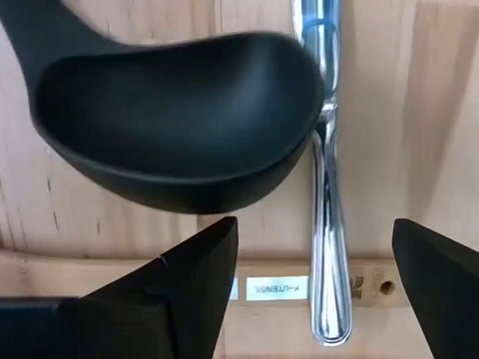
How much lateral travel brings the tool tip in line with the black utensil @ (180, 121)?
Left by 5.0 centimetres
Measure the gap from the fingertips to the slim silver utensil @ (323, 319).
6.7 centimetres
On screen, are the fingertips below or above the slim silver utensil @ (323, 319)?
Above
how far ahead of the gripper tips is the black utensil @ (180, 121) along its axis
2.2 centimetres
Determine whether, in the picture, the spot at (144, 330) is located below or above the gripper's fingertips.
Below
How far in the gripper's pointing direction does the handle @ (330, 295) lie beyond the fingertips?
3.0 centimetres
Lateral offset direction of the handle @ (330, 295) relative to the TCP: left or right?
Right
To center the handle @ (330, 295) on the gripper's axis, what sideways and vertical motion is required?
Right by 1.0 centimetres, then down by 4.8 centimetres
